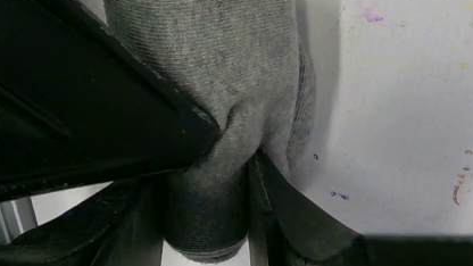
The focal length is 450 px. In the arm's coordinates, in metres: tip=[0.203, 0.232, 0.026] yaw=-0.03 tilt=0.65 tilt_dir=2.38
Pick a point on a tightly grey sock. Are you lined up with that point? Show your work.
Tightly grey sock: pixel (207, 18)
Where the gripper would land if lowered vertically: (235, 128)
Error right in the picture ≈ 0.011 m (measured in the arm's xy plane; from this camera angle, the point appears left of the landing spot)
Error up in the picture ≈ 0.052 m
Picture right, in the arm's axes = (cos(yaw), sin(yaw)) = (cos(-0.03), sin(-0.03)) = (1.000, -0.030)
Picture up, in the arm's axes = (-sin(yaw), cos(yaw)) = (0.030, 1.000)
Move = error right × picture right + error up × picture up = 0.011 × (1.000, -0.030) + 0.052 × (0.030, 1.000) = (0.013, 0.052) m
Goal = tip + move = (0.203, 0.232) + (0.013, 0.052) = (0.216, 0.284) m
Length of the move = √(0.013² + 0.052²) = 0.054 m
Lined up (within 0.02 m)? 0.054 ≥ 0.02, so no
